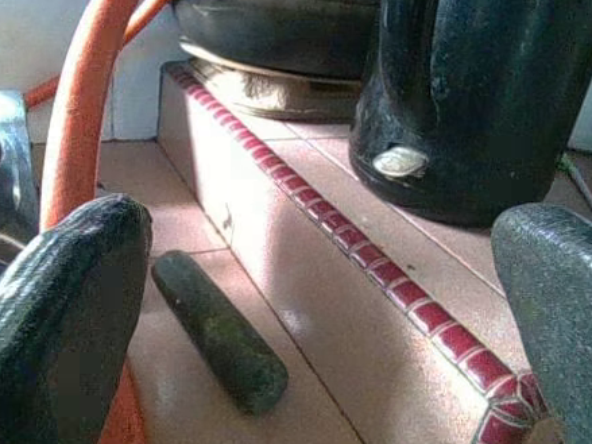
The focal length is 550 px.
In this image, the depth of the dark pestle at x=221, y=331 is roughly 335 millimeters.
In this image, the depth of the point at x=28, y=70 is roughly 538 millimeters.
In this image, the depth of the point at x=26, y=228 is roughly 292 millimeters.
